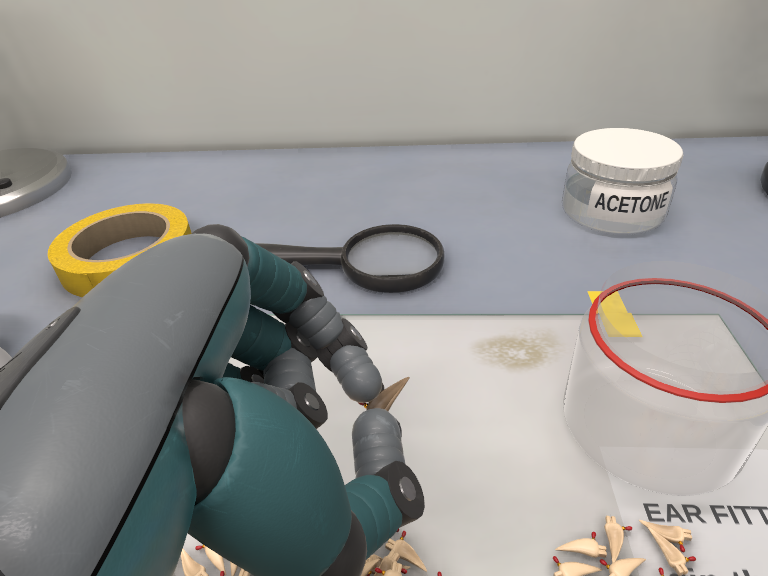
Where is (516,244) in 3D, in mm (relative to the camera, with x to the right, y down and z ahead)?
(113, -37, 455)

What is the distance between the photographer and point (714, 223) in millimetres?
465

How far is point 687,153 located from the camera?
0.580 metres

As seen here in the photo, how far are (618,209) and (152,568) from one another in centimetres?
44.1

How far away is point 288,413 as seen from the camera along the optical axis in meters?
0.104

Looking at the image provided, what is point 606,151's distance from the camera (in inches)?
17.50

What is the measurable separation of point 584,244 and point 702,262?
89 mm

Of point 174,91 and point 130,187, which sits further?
point 174,91

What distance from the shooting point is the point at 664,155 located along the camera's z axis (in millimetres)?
432

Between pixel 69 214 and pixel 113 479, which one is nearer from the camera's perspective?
pixel 113 479

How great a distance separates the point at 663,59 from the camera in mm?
574

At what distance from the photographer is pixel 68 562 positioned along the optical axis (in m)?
0.065

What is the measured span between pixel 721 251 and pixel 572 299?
14.5 centimetres

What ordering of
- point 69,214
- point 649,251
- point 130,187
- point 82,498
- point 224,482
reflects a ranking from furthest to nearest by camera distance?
1. point 130,187
2. point 69,214
3. point 649,251
4. point 224,482
5. point 82,498

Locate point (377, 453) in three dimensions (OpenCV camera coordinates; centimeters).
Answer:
(-0.2, 4.9, 15.7)

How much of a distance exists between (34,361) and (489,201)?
468mm

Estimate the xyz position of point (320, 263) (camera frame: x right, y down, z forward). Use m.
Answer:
(-0.052, -0.020, 0.436)

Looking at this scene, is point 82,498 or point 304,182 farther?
point 304,182

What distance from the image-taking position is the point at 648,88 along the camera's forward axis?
593 mm

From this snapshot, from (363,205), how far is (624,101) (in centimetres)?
33.0

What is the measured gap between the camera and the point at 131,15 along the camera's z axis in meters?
0.580

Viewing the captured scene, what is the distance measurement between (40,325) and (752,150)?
705mm

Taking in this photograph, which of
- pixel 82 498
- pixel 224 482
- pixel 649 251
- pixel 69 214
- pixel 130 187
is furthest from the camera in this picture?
pixel 130 187
